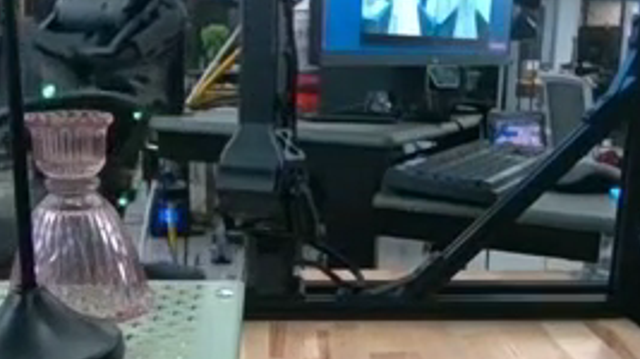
The spot at (137,5) further away than the spot at (257,84)?
=> No
Depth reading at the spot at (288,63)?
=> 69.5 cm
At what distance from the camera does the spot at (432,312) appear?
=> 69.9 cm
